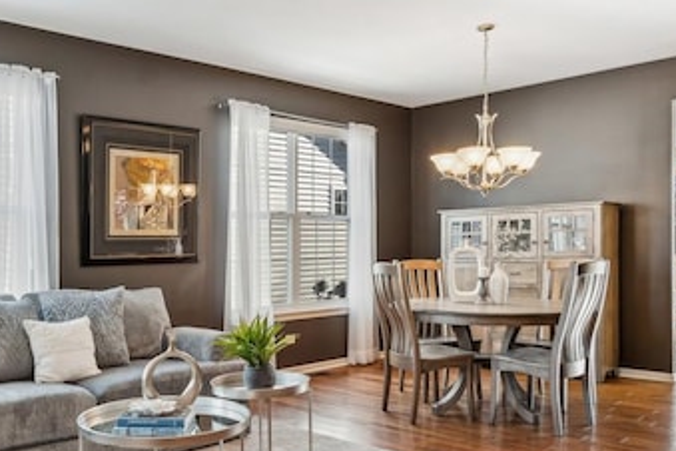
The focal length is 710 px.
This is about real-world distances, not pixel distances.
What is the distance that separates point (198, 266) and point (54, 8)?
2.21m

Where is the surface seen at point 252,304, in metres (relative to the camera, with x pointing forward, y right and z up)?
(5.75, -0.71, -0.64)

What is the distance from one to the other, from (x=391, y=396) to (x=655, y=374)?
2.38 m

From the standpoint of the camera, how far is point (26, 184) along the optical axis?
4293 millimetres

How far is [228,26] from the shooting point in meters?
4.82

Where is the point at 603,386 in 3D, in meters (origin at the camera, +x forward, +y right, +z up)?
(6.11, 2.11, -1.31)

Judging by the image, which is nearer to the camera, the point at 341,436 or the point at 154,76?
the point at 341,436

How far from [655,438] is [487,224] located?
2.70m

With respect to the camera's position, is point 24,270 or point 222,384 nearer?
point 222,384

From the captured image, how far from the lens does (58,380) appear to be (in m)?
3.53

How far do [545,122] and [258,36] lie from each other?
314 cm

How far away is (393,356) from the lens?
5010 millimetres

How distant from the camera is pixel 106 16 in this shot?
4.44 meters

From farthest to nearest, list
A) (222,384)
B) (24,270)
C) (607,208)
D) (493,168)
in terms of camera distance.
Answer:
(607,208)
(493,168)
(24,270)
(222,384)

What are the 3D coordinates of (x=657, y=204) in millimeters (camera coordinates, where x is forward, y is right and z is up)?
(6427, 2594, 157)

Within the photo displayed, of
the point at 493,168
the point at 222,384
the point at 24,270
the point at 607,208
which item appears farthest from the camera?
the point at 607,208

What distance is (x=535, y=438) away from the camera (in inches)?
175

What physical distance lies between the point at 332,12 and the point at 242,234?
6.31 ft

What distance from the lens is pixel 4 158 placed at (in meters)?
4.21

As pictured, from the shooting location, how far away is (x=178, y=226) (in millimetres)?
5375

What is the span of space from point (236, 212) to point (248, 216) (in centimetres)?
11

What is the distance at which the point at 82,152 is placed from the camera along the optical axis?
475 centimetres

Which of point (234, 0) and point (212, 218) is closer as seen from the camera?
point (234, 0)
